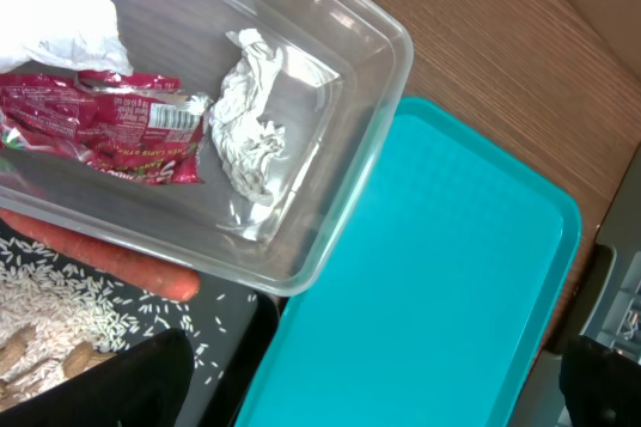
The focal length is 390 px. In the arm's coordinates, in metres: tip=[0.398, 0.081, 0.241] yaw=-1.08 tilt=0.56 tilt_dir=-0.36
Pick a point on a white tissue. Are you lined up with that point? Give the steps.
White tissue: pixel (66, 31)
Spot straight below the gripper: (247, 226)
Gap right in the image ≈ -0.107 m
Gap up in the image ≈ 0.127 m
Image right, in the arm's axes = (cos(yaw), sin(yaw)) = (cos(-1.08), sin(-1.08)) = (0.471, -0.882)
Image up, in the arm's axes = (-sin(yaw), cos(yaw)) = (0.882, 0.471)
Move = gap right · image right + gap up · image up = -0.107 · (0.471, -0.882) + 0.127 · (0.882, 0.471) = (0.062, 0.154) m
New position = tip + move = (0.398, 0.081) + (0.062, 0.154) = (0.460, 0.235) m
Length of the move = √(0.062² + 0.154²) = 0.166 m
Lined up (within 0.02 m)? 0.166 ≥ 0.02, so no
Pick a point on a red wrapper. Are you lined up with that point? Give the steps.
Red wrapper: pixel (102, 122)
Spot straight below the gripper: (247, 226)
Gap right in the image ≈ -0.093 m
Gap up in the image ≈ 0.075 m
Image right, in the arm's axes = (cos(yaw), sin(yaw)) = (cos(-1.08), sin(-1.08)) = (0.471, -0.882)
Image up, in the arm's axes = (-sin(yaw), cos(yaw)) = (0.882, 0.471)
Move = gap right · image right + gap up · image up = -0.093 · (0.471, -0.882) + 0.075 · (0.882, 0.471) = (0.022, 0.117) m
New position = tip + move = (0.398, 0.081) + (0.022, 0.117) = (0.420, 0.198) m
Length of the move = √(0.022² + 0.117²) = 0.119 m
Lined up (within 0.02 m)? 0.119 ≥ 0.02, so no
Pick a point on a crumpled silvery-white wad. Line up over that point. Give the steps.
Crumpled silvery-white wad: pixel (258, 122)
Spot straight below the gripper: (247, 226)
Gap right in the image ≈ 0.007 m
Gap up in the image ≈ 0.080 m
Image right, in the arm's axes = (cos(yaw), sin(yaw)) = (cos(-1.08), sin(-1.08)) = (0.471, -0.882)
Image up, in the arm's axes = (-sin(yaw), cos(yaw)) = (0.882, 0.471)
Move = gap right · image right + gap up · image up = 0.007 · (0.471, -0.882) + 0.080 · (0.882, 0.471) = (0.074, 0.032) m
New position = tip + move = (0.398, 0.081) + (0.074, 0.032) = (0.472, 0.113) m
Length of the move = √(0.074² + 0.032²) = 0.081 m
Lined up before moving (within 0.02 m)? 0.081 ≥ 0.02, so no
